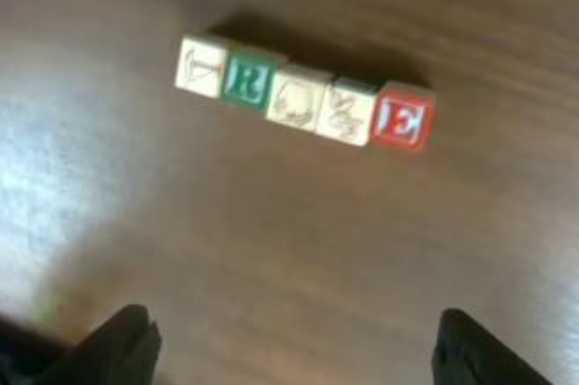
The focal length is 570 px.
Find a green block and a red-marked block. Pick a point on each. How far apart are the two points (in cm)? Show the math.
Green block: pixel (250, 67), depth ≈ 33.2 cm
Red-marked block: pixel (407, 102), depth ≈ 31.1 cm
Gap across the image ≈ 8.9 cm
Depth gap = 33.2 − 31.1 = 2.1 cm
Distance = √(gap across the image² + depth gap²) = √(8.9² + 2.1²) = 9.1 cm
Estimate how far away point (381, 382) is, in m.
0.40
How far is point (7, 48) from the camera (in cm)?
41.4
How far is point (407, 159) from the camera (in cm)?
35.0
